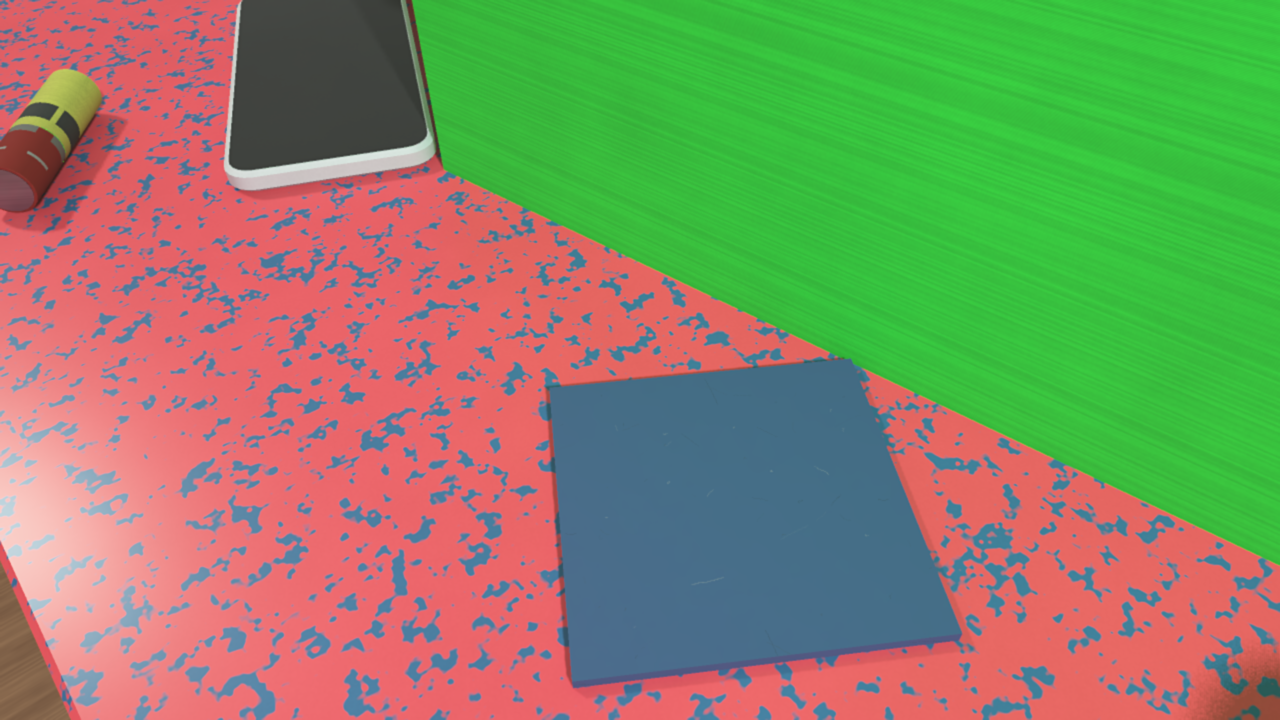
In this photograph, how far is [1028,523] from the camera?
0.218 metres

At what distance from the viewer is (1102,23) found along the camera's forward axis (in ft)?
0.546

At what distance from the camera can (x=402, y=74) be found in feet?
1.170

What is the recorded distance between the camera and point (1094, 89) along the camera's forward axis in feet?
0.571

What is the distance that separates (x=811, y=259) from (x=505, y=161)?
112mm

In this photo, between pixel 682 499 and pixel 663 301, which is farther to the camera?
pixel 663 301

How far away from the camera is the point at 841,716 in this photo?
18.6 centimetres

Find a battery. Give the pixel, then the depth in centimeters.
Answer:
(44,137), 31.4 centimeters

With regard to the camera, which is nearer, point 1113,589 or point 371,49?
point 1113,589

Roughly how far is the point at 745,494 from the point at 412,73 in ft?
0.748

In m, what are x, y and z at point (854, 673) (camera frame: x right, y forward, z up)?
(0.045, 0.192, -0.065)

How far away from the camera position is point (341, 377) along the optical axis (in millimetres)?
254

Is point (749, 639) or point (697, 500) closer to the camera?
point (749, 639)

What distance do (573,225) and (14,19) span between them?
11.91 inches

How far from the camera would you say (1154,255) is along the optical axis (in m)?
0.185

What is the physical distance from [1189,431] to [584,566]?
13.8cm

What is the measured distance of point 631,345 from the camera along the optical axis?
0.859 feet

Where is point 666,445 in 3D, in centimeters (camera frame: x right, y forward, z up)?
(0.7, 23.2, -2.2)
